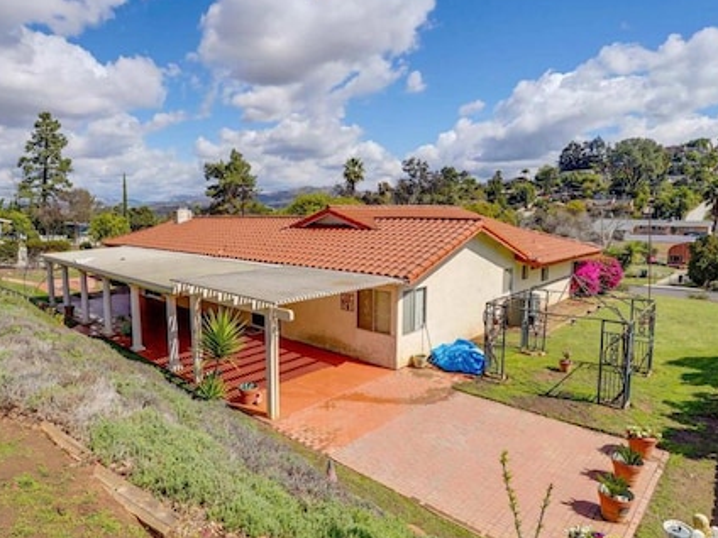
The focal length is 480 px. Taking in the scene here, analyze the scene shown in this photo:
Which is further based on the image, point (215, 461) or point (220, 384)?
point (220, 384)

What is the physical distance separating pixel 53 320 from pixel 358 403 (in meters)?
12.2

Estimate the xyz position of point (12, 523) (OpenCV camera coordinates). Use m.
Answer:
(-3.58, 2.64, 4.62)

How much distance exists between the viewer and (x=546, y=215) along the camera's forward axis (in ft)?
170

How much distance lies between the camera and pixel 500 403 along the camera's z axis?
12284 millimetres

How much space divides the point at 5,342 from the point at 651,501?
13082 millimetres

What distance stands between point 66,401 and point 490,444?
802 centimetres

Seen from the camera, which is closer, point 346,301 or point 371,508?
point 371,508

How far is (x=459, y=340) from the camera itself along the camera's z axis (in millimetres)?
15267

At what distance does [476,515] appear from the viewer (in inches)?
311

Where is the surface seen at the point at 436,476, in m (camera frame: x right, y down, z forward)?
(1.34, 3.74, 8.95)

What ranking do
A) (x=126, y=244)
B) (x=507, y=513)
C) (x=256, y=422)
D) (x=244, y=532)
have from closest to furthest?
(x=244, y=532) → (x=507, y=513) → (x=256, y=422) → (x=126, y=244)

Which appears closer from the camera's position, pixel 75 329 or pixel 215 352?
pixel 215 352

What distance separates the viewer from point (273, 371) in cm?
1074

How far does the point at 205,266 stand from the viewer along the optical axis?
16.4 meters

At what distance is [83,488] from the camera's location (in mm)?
5431

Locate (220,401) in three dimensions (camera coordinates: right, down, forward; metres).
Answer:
(-3.30, 3.15, 11.10)

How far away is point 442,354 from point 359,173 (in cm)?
5017

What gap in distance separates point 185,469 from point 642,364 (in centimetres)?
1416

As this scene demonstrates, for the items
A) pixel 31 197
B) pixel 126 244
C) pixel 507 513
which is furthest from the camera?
pixel 31 197

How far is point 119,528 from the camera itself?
15.9 feet

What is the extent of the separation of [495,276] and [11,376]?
51.8 feet

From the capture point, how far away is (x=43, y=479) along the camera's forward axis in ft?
17.9
